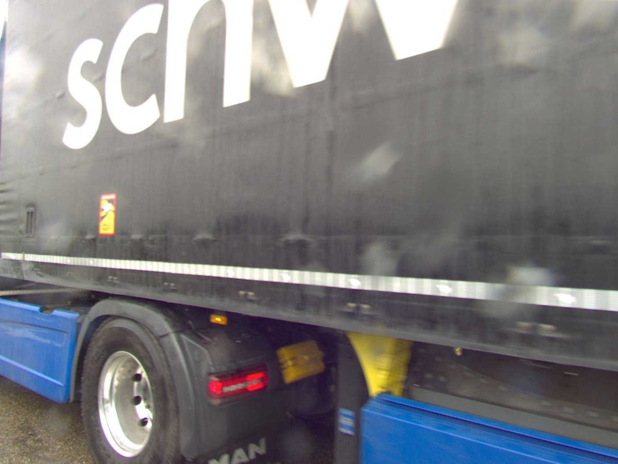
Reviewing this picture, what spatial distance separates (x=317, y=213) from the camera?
176 centimetres

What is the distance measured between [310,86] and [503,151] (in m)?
0.75

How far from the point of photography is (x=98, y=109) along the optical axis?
267cm

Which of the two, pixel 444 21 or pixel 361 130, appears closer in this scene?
pixel 444 21

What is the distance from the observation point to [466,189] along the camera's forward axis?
1.42 meters

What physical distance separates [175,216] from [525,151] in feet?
5.42

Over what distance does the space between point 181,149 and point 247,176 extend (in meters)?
0.48

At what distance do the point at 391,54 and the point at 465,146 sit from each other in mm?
421

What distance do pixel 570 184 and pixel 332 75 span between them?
0.90 meters

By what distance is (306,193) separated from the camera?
183 cm

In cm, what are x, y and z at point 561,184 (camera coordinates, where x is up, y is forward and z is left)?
(13, 129, -68)

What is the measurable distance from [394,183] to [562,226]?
1.71 feet

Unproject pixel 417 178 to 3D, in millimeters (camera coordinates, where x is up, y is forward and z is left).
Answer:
(173, 1535, -361)

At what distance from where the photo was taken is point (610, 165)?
1.26 metres

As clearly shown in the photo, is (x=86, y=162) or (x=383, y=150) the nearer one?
(x=383, y=150)

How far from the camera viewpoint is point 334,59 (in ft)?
5.73

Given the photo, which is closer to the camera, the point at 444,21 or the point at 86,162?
the point at 444,21

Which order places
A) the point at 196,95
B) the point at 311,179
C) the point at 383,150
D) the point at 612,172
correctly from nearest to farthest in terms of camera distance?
the point at 612,172 → the point at 383,150 → the point at 311,179 → the point at 196,95

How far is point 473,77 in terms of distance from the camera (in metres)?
1.42

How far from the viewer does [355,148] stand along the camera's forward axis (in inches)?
65.9

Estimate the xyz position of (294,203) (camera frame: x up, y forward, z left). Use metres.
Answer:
(0.12, 1.86, 0.06)

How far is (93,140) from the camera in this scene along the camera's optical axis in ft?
8.90

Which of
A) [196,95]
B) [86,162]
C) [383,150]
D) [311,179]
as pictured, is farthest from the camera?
[86,162]
